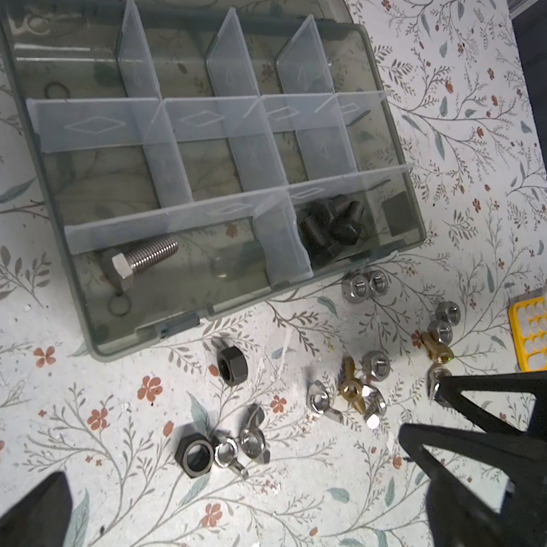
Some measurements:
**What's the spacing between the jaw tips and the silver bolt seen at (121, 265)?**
165 millimetres

